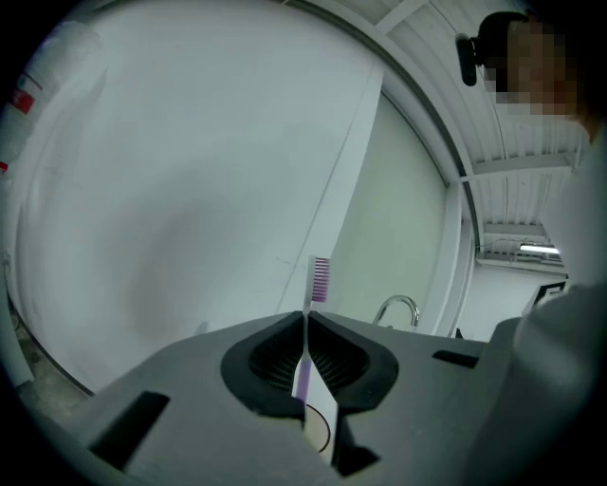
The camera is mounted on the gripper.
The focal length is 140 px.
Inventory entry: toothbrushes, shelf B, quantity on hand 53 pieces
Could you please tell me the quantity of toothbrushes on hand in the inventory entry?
53 pieces
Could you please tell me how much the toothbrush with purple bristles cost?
I'm sorry, but I can't tell its price from the photo.
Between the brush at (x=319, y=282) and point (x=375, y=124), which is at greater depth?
Point (x=375, y=124)
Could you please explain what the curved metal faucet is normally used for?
It is normally used to dispense running water.
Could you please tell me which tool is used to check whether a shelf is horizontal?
A spirit level
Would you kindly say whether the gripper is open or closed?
Closed, gripping an object
